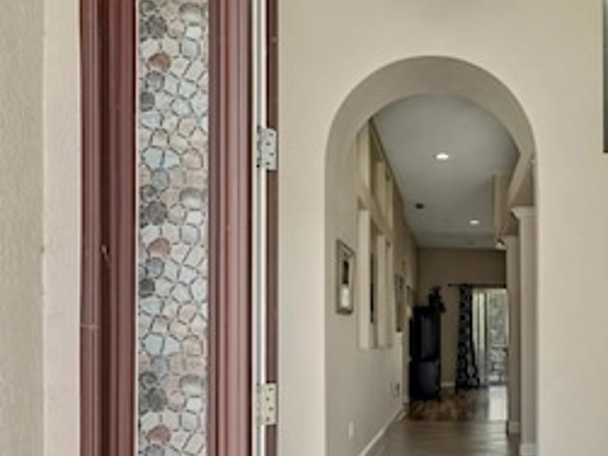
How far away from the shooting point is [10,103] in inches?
58.5

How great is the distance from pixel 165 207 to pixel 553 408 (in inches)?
124

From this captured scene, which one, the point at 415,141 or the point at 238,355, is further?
the point at 415,141

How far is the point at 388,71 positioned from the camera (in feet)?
14.7

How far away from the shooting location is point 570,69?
4.18m

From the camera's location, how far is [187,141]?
5.69 feet

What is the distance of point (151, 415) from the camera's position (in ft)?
5.42

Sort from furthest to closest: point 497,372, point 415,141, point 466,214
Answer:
point 497,372 > point 466,214 > point 415,141

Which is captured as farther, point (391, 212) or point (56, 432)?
point (391, 212)

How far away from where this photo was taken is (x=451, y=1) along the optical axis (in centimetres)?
436

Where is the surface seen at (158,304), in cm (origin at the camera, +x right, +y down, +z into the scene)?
(-31, 18, 169)

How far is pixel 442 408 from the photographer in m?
11.3

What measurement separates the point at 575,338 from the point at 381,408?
3808 millimetres

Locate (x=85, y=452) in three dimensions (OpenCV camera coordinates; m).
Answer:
(-0.43, 0.46, 1.54)

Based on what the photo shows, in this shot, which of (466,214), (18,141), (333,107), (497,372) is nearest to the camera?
(18,141)

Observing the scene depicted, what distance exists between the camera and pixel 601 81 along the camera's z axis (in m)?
4.14

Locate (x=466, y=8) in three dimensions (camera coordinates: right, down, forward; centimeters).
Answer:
(98, -128, 432)

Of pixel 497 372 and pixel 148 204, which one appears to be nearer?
pixel 148 204

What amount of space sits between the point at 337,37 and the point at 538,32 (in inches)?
46.9

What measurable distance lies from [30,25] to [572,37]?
3.42m

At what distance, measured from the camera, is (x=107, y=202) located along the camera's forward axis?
5.55ft

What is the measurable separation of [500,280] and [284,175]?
10836 millimetres

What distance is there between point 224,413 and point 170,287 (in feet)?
1.02
